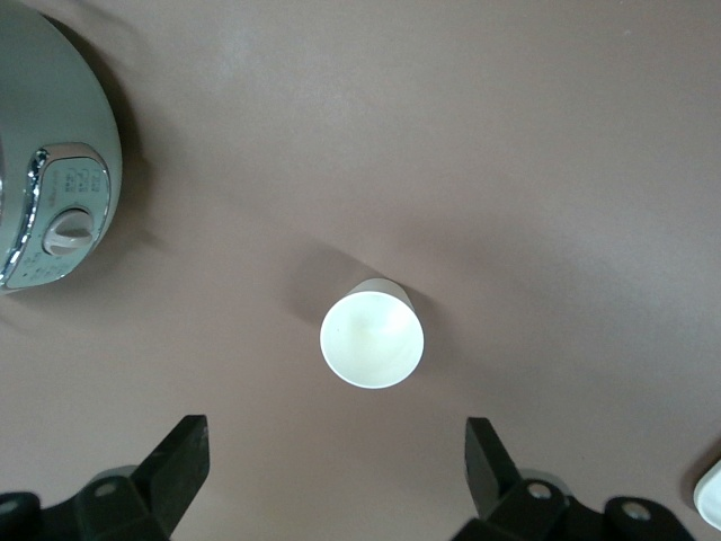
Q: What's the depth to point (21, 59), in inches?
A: 11.4 inches.
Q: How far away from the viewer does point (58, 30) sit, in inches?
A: 13.4 inches.
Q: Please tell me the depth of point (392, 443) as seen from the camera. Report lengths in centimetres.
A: 43.7 centimetres.
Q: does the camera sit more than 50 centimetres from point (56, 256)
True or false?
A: False.
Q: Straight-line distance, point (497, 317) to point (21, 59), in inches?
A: 16.0 inches.
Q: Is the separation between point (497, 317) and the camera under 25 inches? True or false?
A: True.
